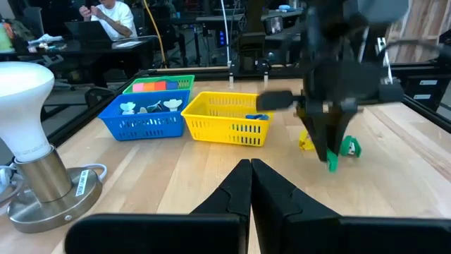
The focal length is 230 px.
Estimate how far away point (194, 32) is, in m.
2.919
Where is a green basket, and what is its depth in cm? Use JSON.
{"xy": [180, 80], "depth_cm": 58.4}
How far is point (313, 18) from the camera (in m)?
0.287
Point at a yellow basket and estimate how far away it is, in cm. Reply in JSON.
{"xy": [230, 108], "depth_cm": 47.7}
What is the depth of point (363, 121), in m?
0.444
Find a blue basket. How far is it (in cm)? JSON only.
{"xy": [162, 124], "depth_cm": 40.8}
